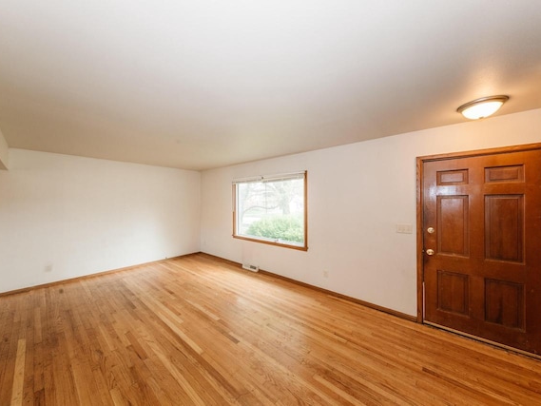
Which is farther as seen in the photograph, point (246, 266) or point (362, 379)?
point (246, 266)

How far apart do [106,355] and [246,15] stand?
2952 mm

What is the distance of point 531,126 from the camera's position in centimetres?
223

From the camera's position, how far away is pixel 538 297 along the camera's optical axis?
7.23 ft

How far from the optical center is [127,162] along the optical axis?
4534 millimetres

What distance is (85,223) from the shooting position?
4.03 metres

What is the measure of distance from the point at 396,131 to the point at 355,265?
1.91 metres

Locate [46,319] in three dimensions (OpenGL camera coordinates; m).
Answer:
(-2.84, -1.46, -2.62)

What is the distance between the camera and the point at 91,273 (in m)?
4.09

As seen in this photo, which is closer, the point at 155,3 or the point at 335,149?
the point at 155,3

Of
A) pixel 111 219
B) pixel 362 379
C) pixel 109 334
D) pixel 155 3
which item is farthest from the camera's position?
pixel 111 219

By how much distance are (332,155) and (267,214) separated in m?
1.86

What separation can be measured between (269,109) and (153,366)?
2.58 m

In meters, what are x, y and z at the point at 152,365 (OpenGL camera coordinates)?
(-1.07, -1.47, -1.92)

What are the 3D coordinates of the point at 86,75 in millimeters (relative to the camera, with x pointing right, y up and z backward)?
(-1274, 883, -1449)

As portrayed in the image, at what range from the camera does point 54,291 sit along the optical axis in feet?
11.2

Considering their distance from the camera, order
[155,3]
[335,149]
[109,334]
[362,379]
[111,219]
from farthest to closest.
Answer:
[111,219] → [335,149] → [109,334] → [362,379] → [155,3]

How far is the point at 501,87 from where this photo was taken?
5.85 feet

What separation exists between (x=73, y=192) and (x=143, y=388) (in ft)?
12.6

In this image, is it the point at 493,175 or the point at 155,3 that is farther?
the point at 493,175

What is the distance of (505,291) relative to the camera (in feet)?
7.72

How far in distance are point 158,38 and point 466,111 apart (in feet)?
8.50

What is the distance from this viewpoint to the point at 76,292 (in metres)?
3.41
